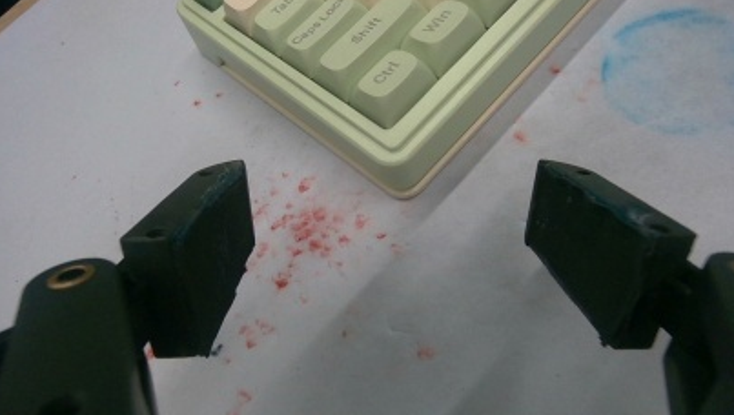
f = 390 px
Does pixel <2, 108> fall at a range of less than 40 cm from the camera?
Yes.

Does pixel <102, 148> fall at a range of less than 8 cm from the camera?
No.

Does pixel <410, 117> fall at a range of less than 18 cm from the camera?
Yes.

Does pixel <319, 226> fall at a range of less than 7.6 cm from the camera?
No.

Does pixel <39, 290> fall at a range of less than 4 cm from the camera?
No.

Does pixel <514, 50> fall at a range of less than 5.8 cm from the camera?
No.

depth from camera for pixel <219, 408>
(Unit: centimetres) Leave out the unit.
11.9

How much is the distance from pixel <102, 148> to pixel <219, 408>? (Unit: centimetres) Leave out the unit.
14.7

